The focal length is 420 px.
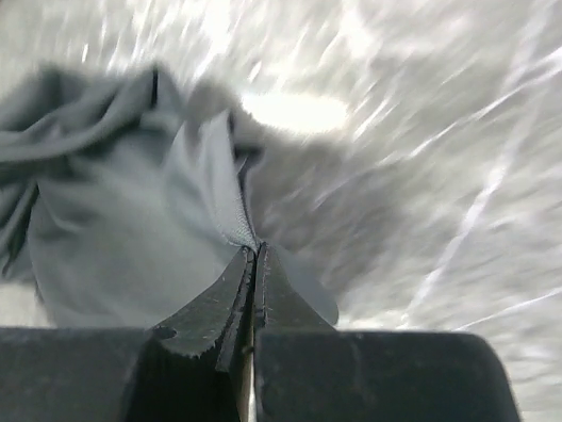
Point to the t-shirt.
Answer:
(228, 207)

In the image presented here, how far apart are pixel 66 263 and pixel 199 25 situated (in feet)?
0.863

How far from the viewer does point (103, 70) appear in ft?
1.302

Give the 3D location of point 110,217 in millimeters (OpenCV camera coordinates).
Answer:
(-166, 7, 401)

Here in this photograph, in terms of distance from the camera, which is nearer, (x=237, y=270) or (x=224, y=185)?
(x=237, y=270)

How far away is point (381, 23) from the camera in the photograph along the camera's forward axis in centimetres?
32.2

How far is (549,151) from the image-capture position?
0.994 feet

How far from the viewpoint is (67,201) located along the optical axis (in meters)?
0.411

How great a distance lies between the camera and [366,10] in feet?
1.061

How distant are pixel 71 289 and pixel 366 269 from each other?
0.285 metres

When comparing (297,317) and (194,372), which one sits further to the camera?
(297,317)

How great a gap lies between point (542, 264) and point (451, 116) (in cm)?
13.0

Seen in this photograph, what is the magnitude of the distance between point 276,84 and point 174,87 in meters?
0.097

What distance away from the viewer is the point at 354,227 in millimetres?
351

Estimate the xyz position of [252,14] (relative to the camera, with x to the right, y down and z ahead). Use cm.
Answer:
(-2.4, -16.6, 34.9)

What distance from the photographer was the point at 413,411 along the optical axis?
1.19 inches

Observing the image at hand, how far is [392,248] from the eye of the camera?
1.131 feet
